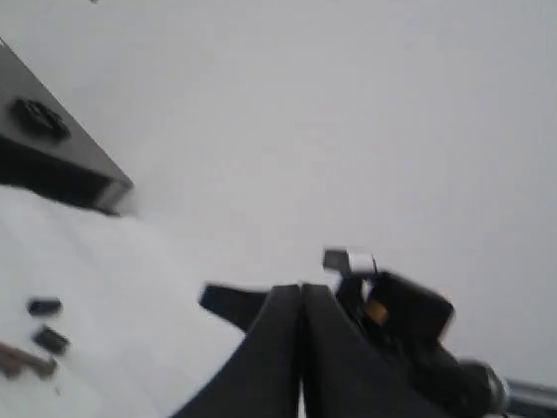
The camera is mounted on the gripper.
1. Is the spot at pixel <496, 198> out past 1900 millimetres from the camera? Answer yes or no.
No
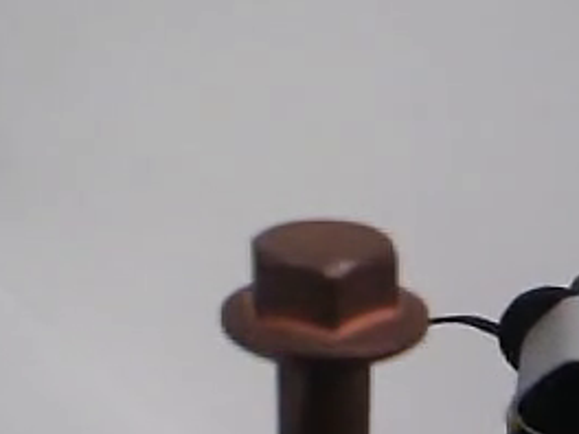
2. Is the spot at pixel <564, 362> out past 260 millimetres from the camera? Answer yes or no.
No
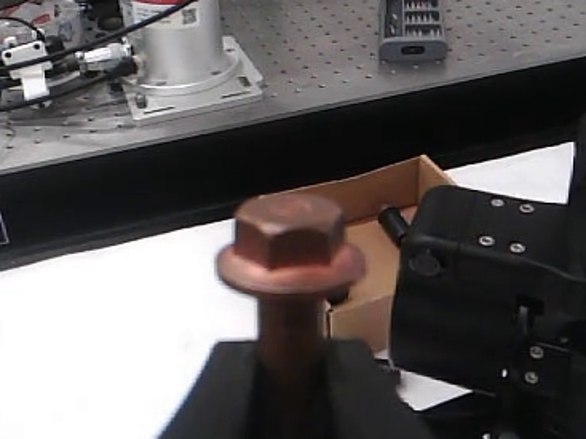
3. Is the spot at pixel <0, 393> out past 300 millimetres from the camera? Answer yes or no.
Yes
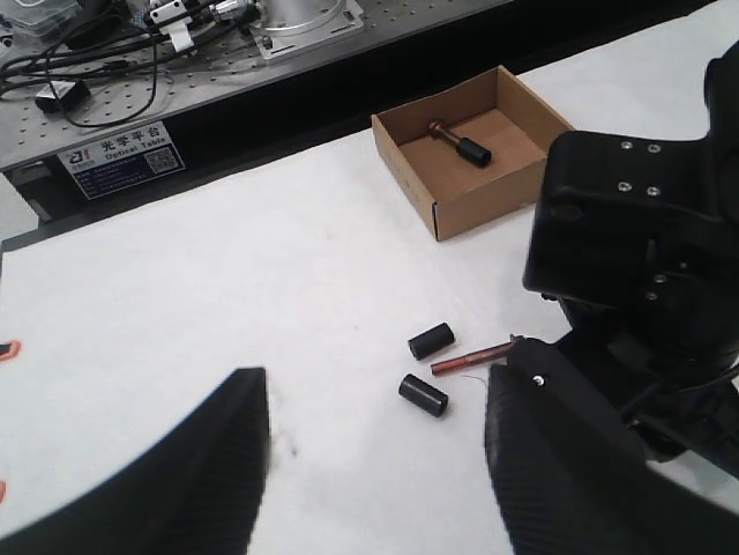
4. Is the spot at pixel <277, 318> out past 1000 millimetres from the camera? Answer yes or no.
No
